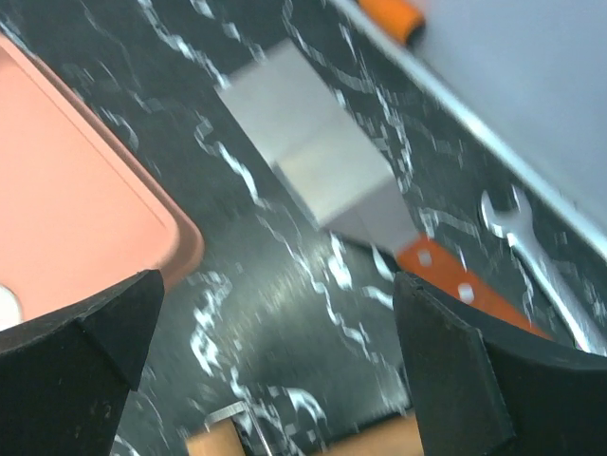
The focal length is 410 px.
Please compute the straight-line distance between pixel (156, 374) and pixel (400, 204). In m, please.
I'd say 0.20m.
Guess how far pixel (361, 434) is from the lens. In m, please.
Pixel (361, 434) sits about 0.26m away.
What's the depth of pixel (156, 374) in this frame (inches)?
It's roughly 11in from the lens.
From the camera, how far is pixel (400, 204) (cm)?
Maybe 28cm.
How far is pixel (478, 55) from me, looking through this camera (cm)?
The camera is 30cm from pixel (478, 55).
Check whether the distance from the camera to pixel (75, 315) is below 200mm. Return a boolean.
true
